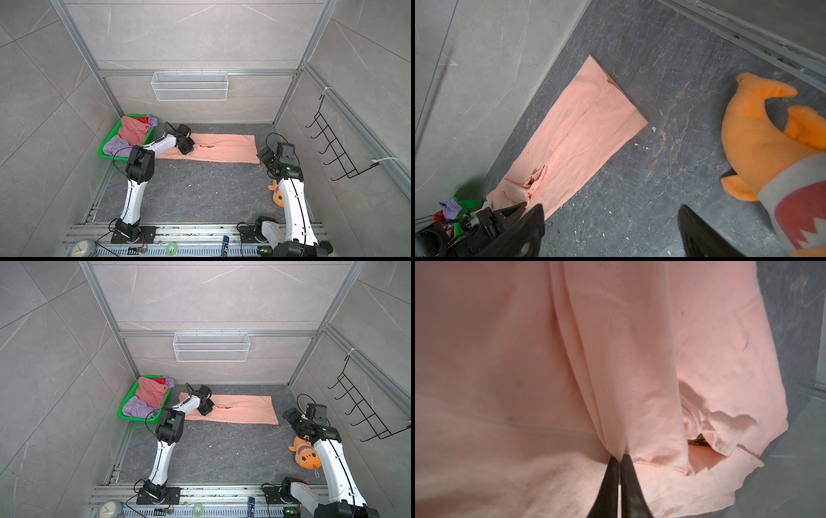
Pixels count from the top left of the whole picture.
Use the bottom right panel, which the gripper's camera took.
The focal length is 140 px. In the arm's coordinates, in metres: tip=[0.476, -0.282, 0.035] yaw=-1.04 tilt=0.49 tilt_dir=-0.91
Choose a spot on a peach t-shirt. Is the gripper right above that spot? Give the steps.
Peach t-shirt: pixel (504, 372)
Spot straight below the gripper: (608, 448)
Gap right in the picture ≈ -0.047 m
Gap up in the picture ≈ 0.064 m
Picture right, in the arm's axes = (cos(yaw), sin(yaw)) = (cos(-1.04), sin(-1.04)) = (0.506, -0.862)
Picture up, in the arm's axes = (-sin(yaw), cos(yaw)) = (0.862, 0.506)
Move = gap right × picture right + gap up × picture up = -0.047 × (0.506, -0.862) + 0.064 × (0.862, 0.506) = (0.031, 0.073) m
Target = tip + move = (0.476, -0.282) + (0.031, 0.073) = (0.507, -0.209) m
Length of the move = √(0.031² + 0.073²) = 0.079 m
Lined up (within 0.02 m)? 0.079 ≥ 0.02, so no
